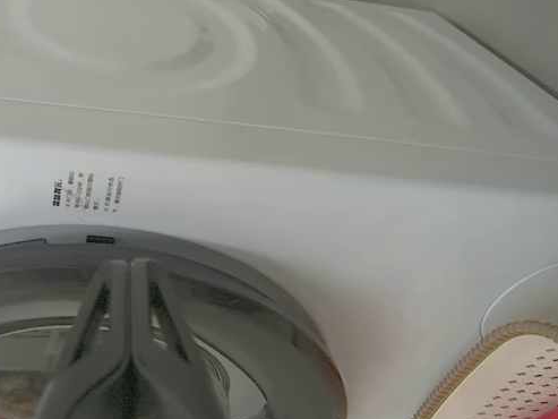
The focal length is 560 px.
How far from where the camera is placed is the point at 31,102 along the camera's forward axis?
1.141 ft

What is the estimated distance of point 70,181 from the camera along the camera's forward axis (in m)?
0.35

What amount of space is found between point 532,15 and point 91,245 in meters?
0.59

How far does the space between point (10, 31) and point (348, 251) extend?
321mm

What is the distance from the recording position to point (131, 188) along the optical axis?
0.36 m

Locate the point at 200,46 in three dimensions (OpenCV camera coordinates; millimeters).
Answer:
(-66, -140, 480)

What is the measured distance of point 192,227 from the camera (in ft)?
1.28

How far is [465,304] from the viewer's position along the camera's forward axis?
1.629 ft

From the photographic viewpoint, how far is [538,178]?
449 millimetres

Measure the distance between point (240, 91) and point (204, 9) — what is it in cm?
17.8

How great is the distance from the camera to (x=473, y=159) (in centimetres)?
44.1

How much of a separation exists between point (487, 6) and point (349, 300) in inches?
19.27

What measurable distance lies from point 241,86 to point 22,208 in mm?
193

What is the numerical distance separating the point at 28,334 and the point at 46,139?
0.17 m

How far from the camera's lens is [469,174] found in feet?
1.40

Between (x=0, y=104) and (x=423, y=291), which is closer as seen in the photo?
(x=0, y=104)

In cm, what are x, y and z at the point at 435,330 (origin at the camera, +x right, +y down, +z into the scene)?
(12.0, 9.8, 51.1)

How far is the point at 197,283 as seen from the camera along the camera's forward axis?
36.2 cm

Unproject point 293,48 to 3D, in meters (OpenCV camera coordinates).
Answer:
(0.012, -0.149, 0.536)

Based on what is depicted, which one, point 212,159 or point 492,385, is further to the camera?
point 492,385

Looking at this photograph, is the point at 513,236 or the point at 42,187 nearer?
the point at 42,187
